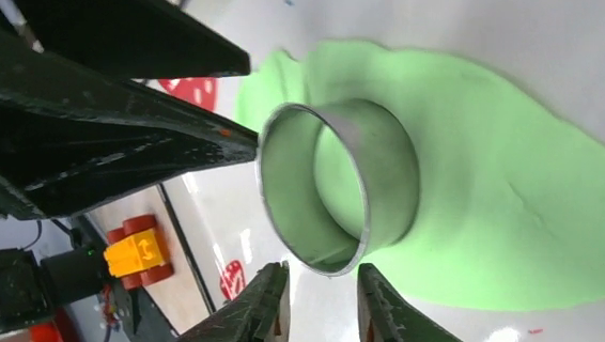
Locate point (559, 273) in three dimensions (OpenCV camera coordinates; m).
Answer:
(0.086, 0.034, 0.146)

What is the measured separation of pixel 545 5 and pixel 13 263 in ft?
1.867

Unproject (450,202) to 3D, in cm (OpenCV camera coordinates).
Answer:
(5.7, 1.2, 17.4)

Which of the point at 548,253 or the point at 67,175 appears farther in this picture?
the point at 67,175

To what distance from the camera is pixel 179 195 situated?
37.4 centimetres

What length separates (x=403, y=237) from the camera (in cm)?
19.6

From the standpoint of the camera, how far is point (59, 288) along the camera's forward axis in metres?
0.541

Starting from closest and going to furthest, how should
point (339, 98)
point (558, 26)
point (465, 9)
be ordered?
point (558, 26)
point (465, 9)
point (339, 98)

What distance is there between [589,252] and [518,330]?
0.043 meters

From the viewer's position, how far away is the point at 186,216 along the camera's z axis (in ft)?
1.225

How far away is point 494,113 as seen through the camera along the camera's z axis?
0.154 meters

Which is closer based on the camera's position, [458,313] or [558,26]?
[558,26]

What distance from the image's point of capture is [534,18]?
13.9cm

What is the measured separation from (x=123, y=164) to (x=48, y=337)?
0.932 meters

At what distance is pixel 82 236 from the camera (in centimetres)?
61.6

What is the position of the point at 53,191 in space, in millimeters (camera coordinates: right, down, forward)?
(-88, 8, 170)

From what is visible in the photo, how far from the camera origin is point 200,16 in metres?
0.292

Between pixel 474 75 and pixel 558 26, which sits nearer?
pixel 558 26

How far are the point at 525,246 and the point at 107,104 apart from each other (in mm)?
141

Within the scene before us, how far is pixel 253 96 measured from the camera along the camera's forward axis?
0.259m

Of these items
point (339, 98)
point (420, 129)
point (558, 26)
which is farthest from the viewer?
point (339, 98)

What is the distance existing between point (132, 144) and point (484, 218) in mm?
127

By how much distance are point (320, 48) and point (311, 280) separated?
126mm
